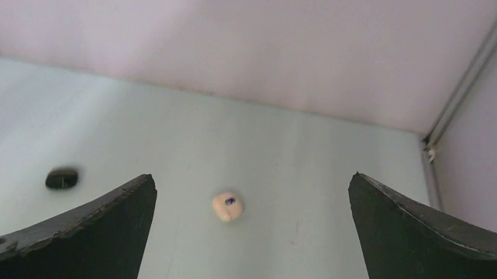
* **width of the pale beige earbud in scene:** 5 cm.
* **the pale beige earbud observed depth:** 59 cm.
